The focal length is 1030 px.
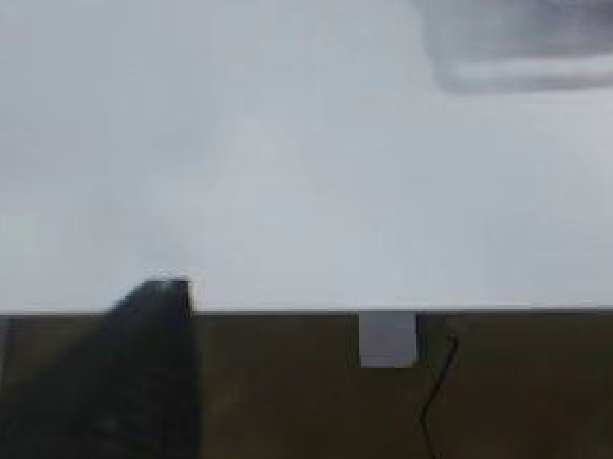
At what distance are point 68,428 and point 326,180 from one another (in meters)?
0.230

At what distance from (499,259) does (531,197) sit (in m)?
0.020

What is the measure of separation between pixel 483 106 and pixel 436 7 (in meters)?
0.036

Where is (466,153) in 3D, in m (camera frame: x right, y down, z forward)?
(0.048, -0.023, 0.305)

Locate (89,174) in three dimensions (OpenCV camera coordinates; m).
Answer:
(-0.068, -0.018, 0.335)

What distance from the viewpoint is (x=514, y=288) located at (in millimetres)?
295

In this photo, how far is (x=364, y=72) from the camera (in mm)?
318

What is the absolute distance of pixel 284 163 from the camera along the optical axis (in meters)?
0.319

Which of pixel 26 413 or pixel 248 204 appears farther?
pixel 248 204

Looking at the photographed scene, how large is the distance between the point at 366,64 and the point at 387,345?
2.705 ft

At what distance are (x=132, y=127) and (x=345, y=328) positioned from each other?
0.818 metres

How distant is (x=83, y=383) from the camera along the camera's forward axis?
96mm

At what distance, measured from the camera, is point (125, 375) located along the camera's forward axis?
10.0 centimetres

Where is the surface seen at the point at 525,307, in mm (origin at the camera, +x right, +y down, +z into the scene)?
(62, 22, 294)

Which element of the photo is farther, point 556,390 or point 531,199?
point 556,390

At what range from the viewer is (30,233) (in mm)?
336

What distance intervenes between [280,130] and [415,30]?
0.171 feet

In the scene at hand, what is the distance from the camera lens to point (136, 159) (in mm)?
332

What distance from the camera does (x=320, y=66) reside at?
322 millimetres

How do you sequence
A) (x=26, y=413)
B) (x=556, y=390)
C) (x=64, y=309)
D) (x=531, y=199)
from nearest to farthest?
(x=26, y=413) < (x=531, y=199) < (x=64, y=309) < (x=556, y=390)

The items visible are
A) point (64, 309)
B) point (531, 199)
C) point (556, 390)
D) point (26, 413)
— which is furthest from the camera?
point (556, 390)

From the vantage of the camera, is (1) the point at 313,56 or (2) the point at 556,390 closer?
(1) the point at 313,56

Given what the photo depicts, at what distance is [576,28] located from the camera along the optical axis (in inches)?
11.94
